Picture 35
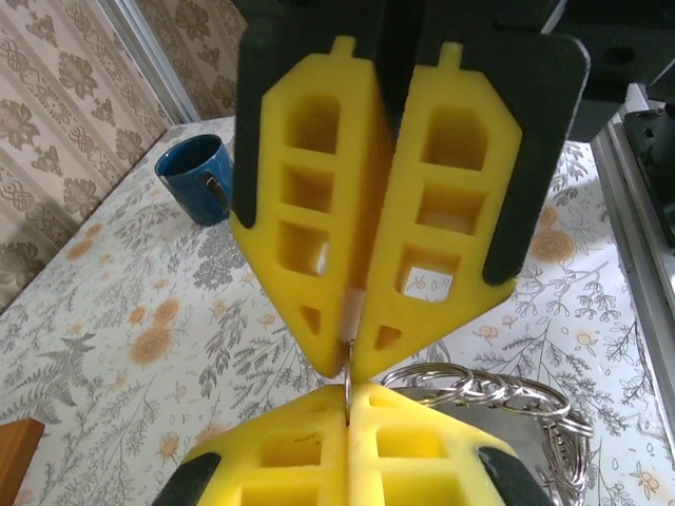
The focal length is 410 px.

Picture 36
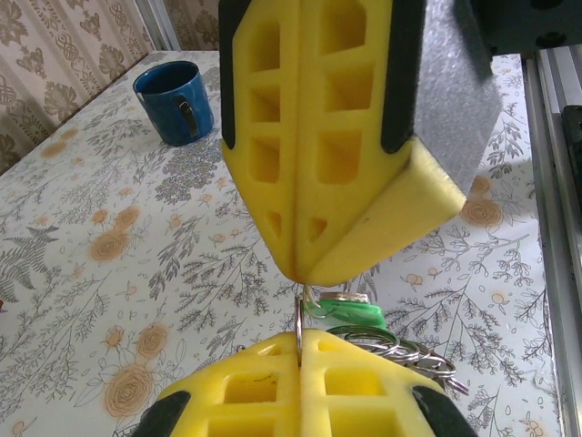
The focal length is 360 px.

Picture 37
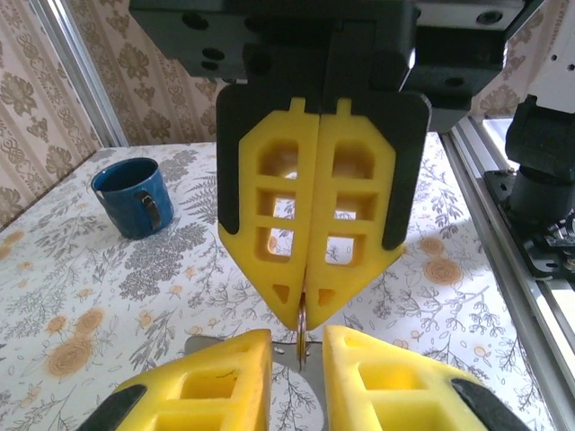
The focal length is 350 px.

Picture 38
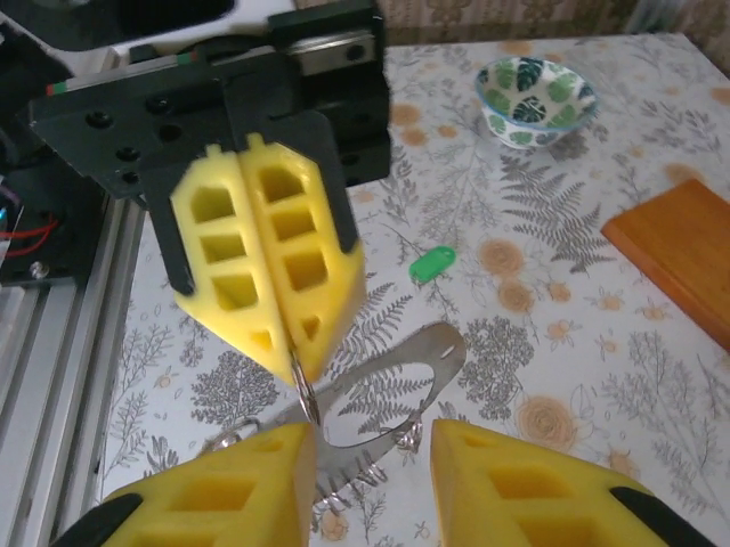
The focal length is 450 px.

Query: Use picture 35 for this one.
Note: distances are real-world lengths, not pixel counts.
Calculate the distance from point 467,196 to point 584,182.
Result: 41.0 cm
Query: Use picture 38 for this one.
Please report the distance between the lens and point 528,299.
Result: 37.6 cm
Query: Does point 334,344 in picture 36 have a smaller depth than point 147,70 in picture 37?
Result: Yes
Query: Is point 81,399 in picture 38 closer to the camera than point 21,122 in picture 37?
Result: Yes
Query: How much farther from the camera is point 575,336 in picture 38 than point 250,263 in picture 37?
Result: 25.8 cm
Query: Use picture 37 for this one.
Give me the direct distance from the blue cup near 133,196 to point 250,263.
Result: 39.5 cm
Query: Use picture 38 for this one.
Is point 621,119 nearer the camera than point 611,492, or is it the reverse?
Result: Point 611,492
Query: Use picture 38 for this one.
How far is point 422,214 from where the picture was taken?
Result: 42.6 cm
